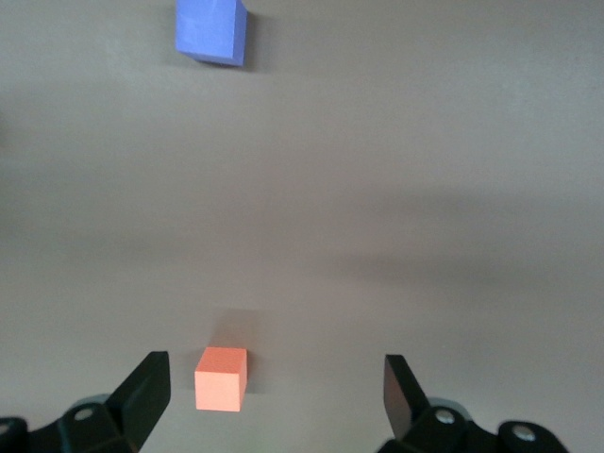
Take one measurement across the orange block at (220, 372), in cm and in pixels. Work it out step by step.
True span ~ 8.4 cm
Endpoints: (219, 411), (222, 348)
Span in the image = sqrt((222 - 219)**2 + (411 - 348)**2) = 63 px
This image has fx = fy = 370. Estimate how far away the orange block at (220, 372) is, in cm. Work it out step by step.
Distance from the camera = focal length * true span / span in the image = 370 * 8.4 / 63 = 49.3 cm
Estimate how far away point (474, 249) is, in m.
0.492
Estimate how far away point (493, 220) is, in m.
0.481
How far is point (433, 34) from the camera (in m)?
0.419
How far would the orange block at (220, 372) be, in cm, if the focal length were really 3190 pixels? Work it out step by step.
Distance from the camera = focal length * true span / span in the image = 3190 * 8.4 / 63 = 425.3 cm
